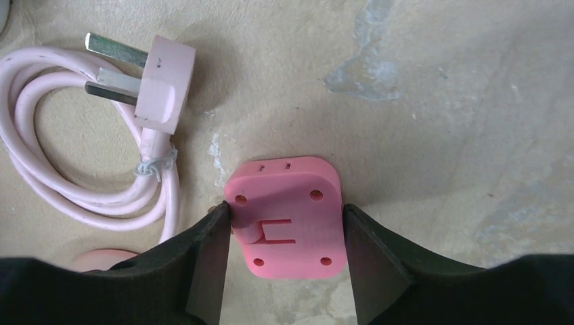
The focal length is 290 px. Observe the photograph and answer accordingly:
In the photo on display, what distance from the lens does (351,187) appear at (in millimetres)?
151

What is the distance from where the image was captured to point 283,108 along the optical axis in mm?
137

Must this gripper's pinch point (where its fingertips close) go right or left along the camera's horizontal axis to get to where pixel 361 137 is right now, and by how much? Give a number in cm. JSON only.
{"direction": "right", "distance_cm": 3.5}

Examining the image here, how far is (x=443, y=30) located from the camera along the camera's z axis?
0.379 feet

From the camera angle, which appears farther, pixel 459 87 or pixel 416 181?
pixel 416 181

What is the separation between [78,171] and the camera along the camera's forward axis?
0.550ft

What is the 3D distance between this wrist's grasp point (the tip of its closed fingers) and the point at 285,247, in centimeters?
1.5

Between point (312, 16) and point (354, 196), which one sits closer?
point (312, 16)

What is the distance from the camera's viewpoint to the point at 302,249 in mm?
148

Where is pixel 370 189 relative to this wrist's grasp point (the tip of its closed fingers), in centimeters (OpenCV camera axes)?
(4.2, -1.4, 0.2)

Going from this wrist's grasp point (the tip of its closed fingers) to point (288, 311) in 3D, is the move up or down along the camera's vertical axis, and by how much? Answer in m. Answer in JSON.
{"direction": "down", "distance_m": 0.072}

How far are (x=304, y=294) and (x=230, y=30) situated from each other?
160 millimetres

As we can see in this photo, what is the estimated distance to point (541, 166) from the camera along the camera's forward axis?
134 mm

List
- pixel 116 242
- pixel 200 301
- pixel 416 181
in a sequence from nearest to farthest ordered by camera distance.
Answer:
pixel 200 301, pixel 416 181, pixel 116 242

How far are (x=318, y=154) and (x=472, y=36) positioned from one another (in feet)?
0.261

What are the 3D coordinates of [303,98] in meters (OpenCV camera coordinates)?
(0.005, -0.031, 0.134)

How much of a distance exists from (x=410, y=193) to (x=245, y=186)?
0.271ft

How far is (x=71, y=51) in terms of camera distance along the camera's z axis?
0.416 feet

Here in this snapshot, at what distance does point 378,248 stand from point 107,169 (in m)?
0.151

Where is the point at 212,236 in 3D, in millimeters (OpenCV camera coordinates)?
(-31, 27, 115)

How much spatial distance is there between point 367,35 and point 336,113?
0.035 meters

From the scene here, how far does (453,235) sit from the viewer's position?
0.513 ft

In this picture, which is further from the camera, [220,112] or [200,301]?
[220,112]

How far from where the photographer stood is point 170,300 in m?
0.077

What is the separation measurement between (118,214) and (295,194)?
0.354 feet

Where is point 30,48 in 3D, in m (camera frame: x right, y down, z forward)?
(-0.111, -0.050, 0.123)

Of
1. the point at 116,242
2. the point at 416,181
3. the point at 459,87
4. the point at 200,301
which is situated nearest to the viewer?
the point at 200,301
